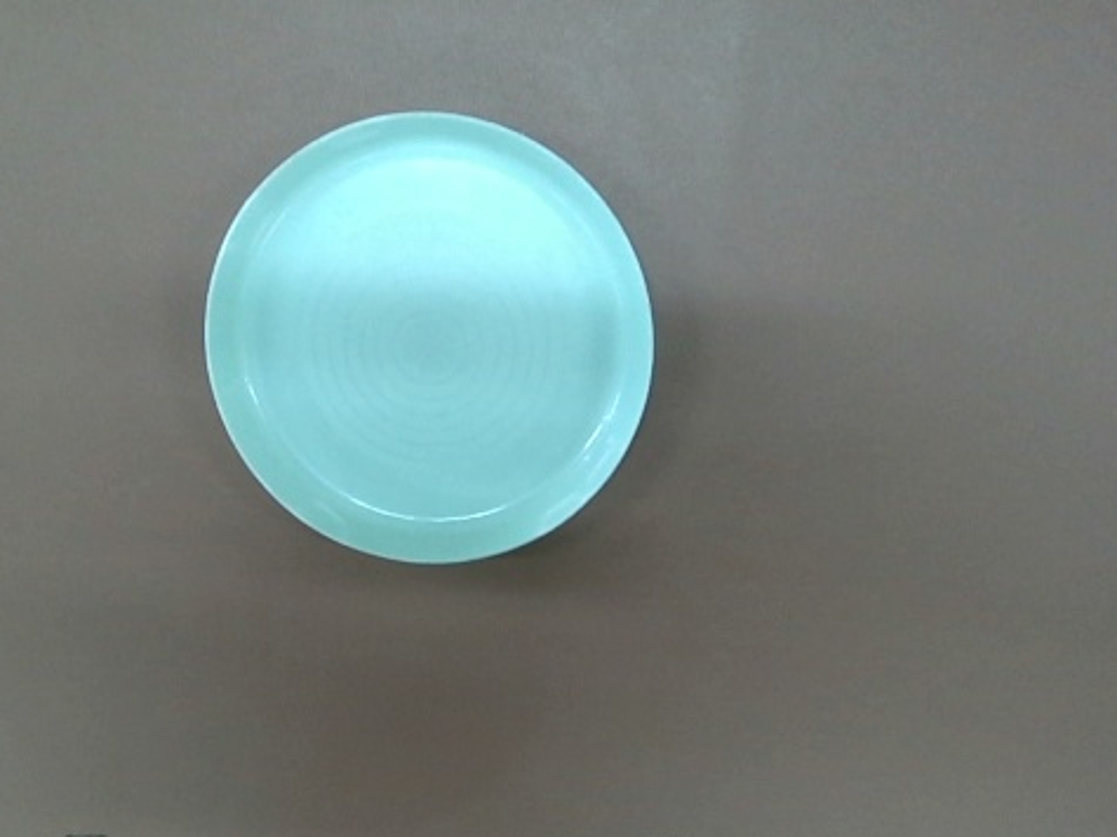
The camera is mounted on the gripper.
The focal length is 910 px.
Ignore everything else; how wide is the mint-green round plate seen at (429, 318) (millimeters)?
188 millimeters.

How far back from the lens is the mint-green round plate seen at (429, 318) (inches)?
15.3 inches.

